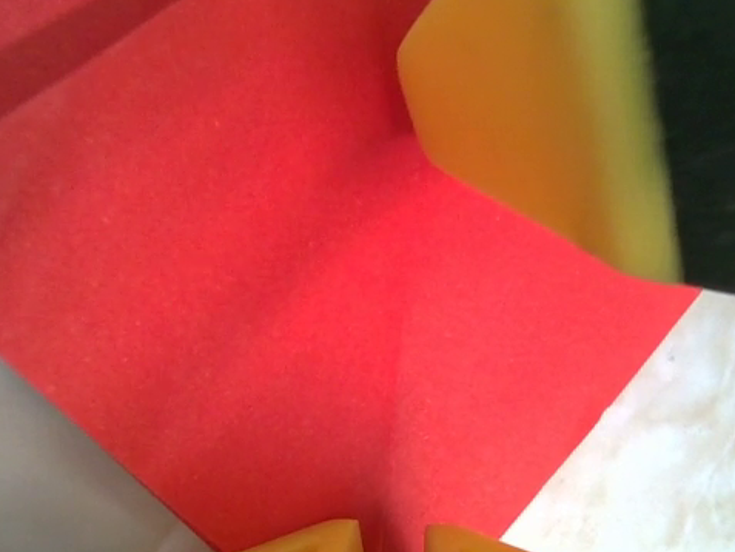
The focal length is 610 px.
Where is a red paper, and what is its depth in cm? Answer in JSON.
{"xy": [207, 239], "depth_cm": 8.4}
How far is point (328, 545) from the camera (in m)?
0.08
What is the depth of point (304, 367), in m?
0.09
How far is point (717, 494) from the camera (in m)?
0.14
